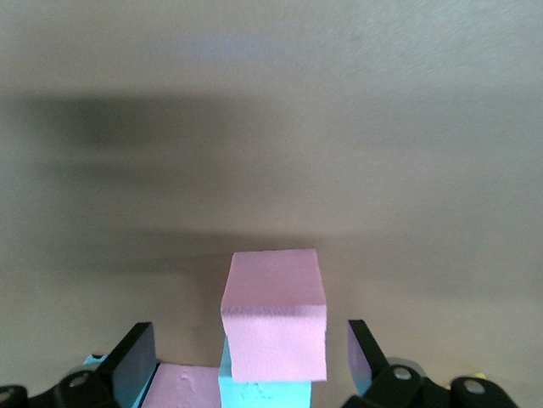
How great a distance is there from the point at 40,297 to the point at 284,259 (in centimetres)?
20.3

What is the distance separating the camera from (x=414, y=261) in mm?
239

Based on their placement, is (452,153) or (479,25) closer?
(479,25)

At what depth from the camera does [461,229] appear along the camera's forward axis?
0.228 metres

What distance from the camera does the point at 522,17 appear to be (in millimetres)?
178

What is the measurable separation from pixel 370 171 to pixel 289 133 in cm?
5.8

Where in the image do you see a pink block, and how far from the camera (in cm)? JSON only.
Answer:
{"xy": [275, 314], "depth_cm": 17.6}

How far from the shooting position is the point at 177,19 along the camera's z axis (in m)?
0.183

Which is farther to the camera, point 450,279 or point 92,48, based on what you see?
point 450,279

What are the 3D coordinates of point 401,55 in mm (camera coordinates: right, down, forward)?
(74, -86, 187)

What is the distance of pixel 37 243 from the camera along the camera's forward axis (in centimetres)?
24.3

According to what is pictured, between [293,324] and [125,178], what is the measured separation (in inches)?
5.69

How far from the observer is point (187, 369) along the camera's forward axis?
0.913 feet

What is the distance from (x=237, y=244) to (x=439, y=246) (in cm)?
14.5

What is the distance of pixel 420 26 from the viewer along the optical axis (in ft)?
0.594

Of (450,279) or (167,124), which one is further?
(450,279)

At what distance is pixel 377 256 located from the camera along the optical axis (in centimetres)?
23.8

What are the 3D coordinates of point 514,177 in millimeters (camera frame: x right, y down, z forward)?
(158, -18, 213)
